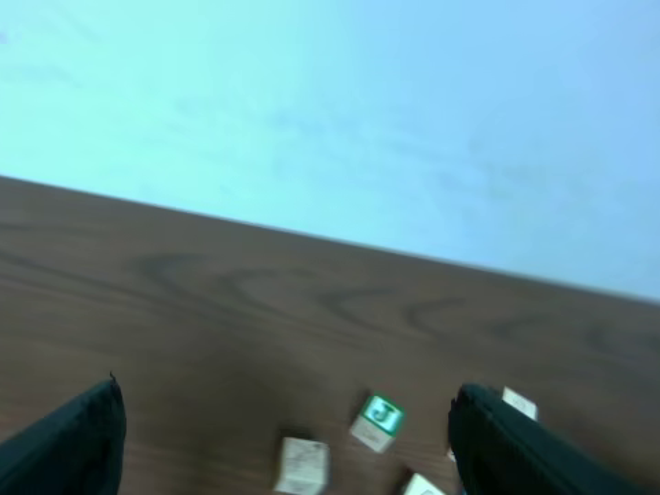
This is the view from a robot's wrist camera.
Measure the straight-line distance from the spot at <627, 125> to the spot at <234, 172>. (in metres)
about 0.412 metres
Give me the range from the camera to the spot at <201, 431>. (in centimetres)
about 34.9 centimetres
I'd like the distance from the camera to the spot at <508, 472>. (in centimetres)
about 7.6 centimetres
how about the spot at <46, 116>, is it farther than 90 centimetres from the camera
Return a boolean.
false
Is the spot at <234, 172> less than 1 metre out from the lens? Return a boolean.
true
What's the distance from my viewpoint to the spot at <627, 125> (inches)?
about 18.9 inches
